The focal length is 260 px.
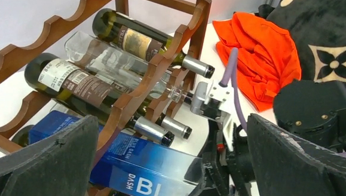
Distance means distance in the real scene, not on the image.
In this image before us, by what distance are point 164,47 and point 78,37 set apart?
18.2cm

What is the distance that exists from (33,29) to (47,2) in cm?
8.5

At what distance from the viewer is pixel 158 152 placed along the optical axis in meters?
0.363

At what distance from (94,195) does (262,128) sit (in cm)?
31.4

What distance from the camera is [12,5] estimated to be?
594mm

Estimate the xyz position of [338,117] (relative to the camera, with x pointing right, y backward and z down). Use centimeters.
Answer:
(14.6, -22.6, 1.7)

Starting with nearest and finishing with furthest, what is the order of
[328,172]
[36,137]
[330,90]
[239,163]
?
1. [328,172]
2. [330,90]
3. [239,163]
4. [36,137]

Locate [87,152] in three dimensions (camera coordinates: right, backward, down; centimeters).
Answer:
(-4.3, -13.0, 2.7)

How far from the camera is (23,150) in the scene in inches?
3.65

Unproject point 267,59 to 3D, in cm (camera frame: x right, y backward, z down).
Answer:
(26.8, -72.2, -10.9)

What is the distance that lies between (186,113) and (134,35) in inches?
9.27

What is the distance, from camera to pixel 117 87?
0.474 metres

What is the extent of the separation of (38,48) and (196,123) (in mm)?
385

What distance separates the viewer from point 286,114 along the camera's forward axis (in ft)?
0.789

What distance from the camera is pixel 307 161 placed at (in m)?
0.082

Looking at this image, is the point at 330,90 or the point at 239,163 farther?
the point at 239,163

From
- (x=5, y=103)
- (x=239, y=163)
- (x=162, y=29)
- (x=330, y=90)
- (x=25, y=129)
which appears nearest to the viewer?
(x=330, y=90)

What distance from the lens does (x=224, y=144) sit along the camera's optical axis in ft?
0.974

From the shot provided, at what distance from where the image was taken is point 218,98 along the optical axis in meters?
0.275

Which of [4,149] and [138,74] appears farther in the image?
[138,74]

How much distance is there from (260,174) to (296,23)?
0.693 meters

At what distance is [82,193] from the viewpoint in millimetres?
123

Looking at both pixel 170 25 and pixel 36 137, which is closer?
pixel 36 137
